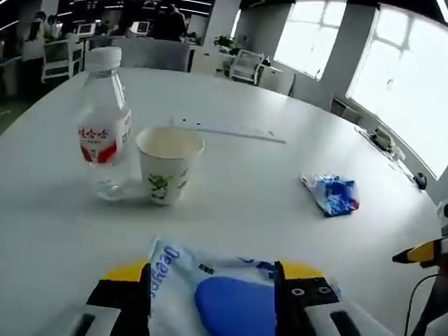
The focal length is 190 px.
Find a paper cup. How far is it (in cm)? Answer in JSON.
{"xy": [168, 165], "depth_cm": 18.4}
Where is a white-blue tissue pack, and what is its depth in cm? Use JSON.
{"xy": [221, 309], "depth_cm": 13.2}
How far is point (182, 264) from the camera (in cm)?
16.3
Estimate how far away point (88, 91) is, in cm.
13.0
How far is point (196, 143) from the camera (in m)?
0.218
